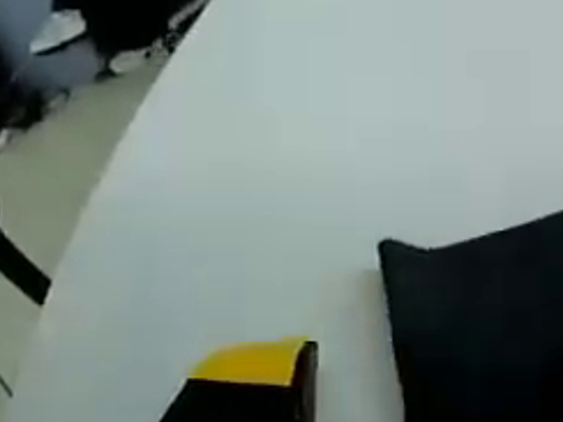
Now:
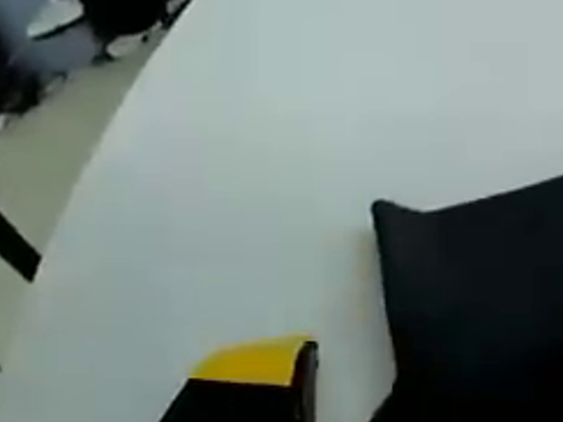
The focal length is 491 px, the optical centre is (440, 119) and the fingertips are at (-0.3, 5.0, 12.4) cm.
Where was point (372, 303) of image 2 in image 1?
[380, 344]
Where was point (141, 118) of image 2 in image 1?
[146, 148]
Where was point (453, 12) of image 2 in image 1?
[456, 38]
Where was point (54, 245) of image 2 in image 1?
[62, 270]
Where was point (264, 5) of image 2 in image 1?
[266, 31]
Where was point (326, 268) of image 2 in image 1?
[333, 306]
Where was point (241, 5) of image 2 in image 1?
[244, 27]
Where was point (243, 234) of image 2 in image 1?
[250, 268]
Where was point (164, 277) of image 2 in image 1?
[173, 309]
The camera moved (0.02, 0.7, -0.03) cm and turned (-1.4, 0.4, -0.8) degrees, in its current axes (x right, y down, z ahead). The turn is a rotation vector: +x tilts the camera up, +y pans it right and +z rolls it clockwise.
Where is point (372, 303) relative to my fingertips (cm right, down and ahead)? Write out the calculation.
Same point in image 1: (380, 344)
Lens distortion: too large to triangulate
Depth ≈ 14.2 cm
Right of the camera ≈ -2.1 cm
Down from the camera ≈ 5.6 cm
From the fingertips = (right, down, depth) − fingertips = (-2.1, 5.6, 14.2) − (-0.3, 5.0, 12.4) = (-1.8, 0.6, 1.8) cm
Between the fingers? no
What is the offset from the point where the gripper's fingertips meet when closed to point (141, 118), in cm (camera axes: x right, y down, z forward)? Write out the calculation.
Same point in image 1: (146, 148)
Lens distortion: too large to triangulate
Depth ≈ 21.0 cm
Right of the camera ≈ -14.7 cm
Down from the camera ≈ 0.0 cm
From the fingertips = (right, down, depth) − fingertips = (-14.7, 0.0, 21.0) − (-0.3, 5.0, 12.4) = (-14.4, -5.0, 8.6) cm
Between the fingers? no
